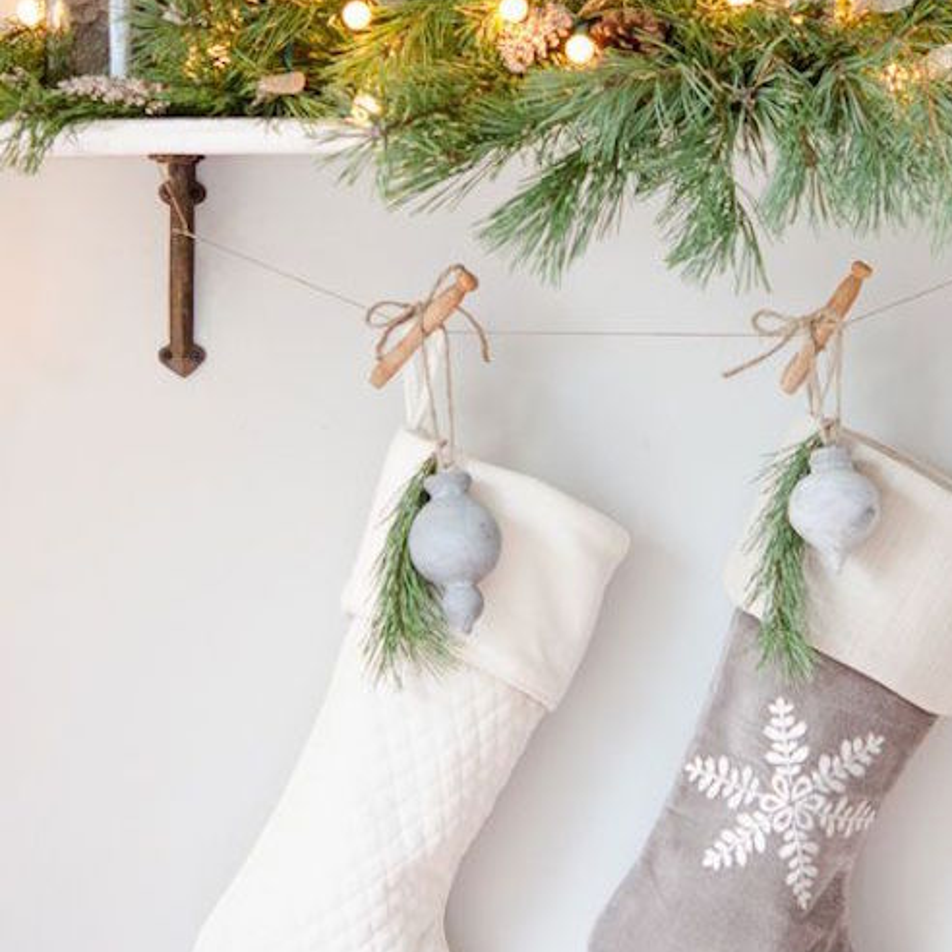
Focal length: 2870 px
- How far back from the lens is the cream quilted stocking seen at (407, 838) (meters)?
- about 1.905 meters
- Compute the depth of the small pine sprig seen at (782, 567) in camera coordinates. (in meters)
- about 1.894 meters
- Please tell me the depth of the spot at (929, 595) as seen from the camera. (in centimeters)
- about 190.9 centimeters
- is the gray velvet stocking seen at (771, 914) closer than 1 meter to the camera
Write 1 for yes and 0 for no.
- 0
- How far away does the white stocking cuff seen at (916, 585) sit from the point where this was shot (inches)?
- about 75.1 inches
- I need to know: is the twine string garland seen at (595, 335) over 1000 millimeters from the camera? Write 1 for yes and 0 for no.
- 1
